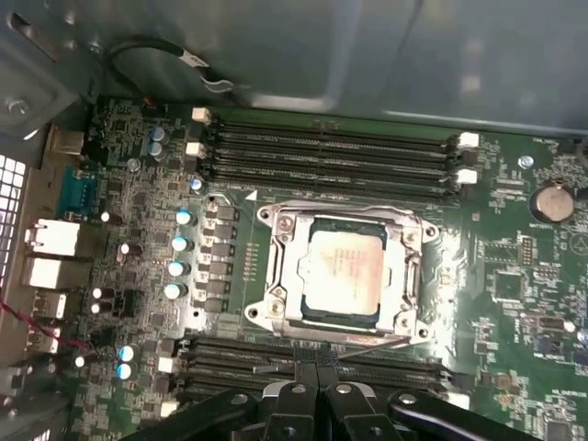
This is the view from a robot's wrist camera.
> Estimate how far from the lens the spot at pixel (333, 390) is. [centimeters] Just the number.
11.3
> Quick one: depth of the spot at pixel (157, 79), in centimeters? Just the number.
20.0
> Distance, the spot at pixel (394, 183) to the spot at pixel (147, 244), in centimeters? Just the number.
14.9
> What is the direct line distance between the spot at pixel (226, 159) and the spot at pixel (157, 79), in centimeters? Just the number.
5.7
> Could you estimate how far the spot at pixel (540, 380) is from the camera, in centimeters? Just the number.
19.8
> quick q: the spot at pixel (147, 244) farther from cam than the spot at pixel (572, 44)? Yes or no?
yes
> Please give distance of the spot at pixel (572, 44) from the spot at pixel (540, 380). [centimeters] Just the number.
16.8
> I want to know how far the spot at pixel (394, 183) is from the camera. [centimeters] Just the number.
21.3
